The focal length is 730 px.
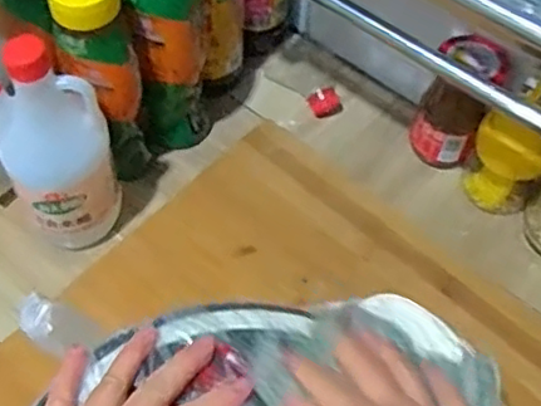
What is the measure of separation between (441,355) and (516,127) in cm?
25.6

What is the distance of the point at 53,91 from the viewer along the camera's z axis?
51.6 cm

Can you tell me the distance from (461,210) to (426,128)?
0.265ft

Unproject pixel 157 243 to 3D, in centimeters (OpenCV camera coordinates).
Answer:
(-9.6, 3.4, 61.6)

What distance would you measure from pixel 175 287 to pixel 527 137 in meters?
0.316

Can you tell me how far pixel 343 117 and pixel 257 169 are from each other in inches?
4.51

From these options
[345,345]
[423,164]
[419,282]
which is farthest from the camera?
[423,164]

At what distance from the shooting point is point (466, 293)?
0.623m

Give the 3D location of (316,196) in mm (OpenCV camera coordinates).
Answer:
(42, -6, 672)

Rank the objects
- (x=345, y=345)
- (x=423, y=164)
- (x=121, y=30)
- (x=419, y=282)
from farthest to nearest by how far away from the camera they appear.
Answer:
(x=423, y=164), (x=419, y=282), (x=121, y=30), (x=345, y=345)

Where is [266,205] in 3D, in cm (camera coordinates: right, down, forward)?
(-0.4, 0.2, 65.8)

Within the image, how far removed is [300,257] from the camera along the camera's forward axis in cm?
63.2

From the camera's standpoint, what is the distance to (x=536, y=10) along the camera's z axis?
48.9 cm

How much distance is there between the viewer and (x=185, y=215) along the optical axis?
24.95 inches

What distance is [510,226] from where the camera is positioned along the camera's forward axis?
678 millimetres

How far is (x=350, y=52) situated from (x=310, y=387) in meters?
0.456

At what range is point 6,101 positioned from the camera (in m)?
0.521

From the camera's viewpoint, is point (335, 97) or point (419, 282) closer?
point (419, 282)

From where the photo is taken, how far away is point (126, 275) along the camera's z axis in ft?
1.960

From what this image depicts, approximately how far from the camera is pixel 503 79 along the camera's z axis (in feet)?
1.979

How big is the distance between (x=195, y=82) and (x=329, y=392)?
1.134 ft

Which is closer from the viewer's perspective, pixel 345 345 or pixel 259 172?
pixel 345 345

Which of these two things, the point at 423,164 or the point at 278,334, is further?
the point at 423,164
